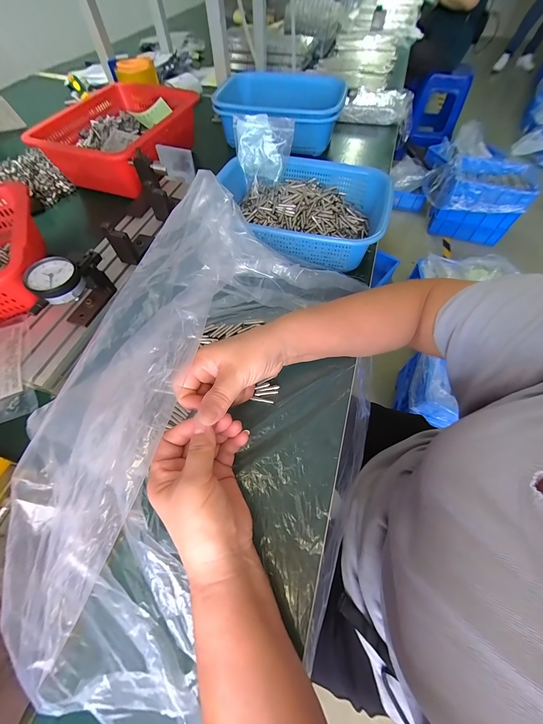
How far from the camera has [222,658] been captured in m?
0.171

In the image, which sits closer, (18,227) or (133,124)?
(18,227)

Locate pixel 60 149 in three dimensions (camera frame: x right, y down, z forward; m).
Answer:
(-0.373, -0.376, 0.466)

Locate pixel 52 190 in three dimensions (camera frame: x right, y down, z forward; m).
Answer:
(-0.455, -0.355, 0.547)

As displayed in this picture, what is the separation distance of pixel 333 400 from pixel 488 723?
237 millimetres

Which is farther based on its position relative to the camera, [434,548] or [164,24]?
[164,24]

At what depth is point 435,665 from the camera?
175 millimetres

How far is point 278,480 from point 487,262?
1.398 metres

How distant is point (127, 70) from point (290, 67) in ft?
1.655

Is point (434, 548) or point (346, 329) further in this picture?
point (346, 329)

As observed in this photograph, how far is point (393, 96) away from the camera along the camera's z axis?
660 mm

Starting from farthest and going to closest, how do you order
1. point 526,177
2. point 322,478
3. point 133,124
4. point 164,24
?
point 526,177, point 164,24, point 133,124, point 322,478

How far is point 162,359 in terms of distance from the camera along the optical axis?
21.9cm

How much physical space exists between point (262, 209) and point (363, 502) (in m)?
0.494

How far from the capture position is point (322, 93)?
2.074 ft

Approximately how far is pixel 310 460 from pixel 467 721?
0.603ft

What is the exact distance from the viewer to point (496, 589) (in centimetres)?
15.9

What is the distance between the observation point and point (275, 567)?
24.6 cm

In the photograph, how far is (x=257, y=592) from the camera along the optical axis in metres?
0.200

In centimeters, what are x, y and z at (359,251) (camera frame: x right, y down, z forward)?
(12.4, -15.4, 36.9)

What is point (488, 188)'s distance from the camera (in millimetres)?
1332

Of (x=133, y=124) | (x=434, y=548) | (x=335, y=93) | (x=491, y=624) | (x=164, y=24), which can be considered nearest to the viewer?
(x=491, y=624)

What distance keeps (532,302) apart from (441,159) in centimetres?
210.8
